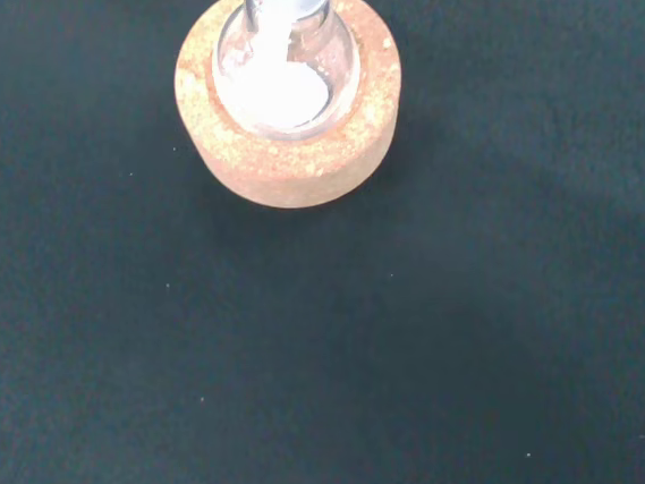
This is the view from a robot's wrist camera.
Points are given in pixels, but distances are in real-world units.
Quick check: how far is the spot at pixel (435, 164) from the spot at pixel (107, 203)?
Answer:
12.5 cm
Report the point-to-point distance between the spot at pixel (9, 348) and the spot at pixel (176, 305).
Answer:
6.0 cm
From the spot at pixel (407, 333), how far is the spot at pixel (113, 277)?
Answer:
10.8 cm
Given 20 cm, is the spot at pixel (407, 333) nearer the camera than that?
Answer:
nope
Estimate depth: the spot at pixel (9, 348).
Answer:
24.7 cm
Find the distance between the spot at pixel (113, 277) and the camera.
Answer:
25.3 cm
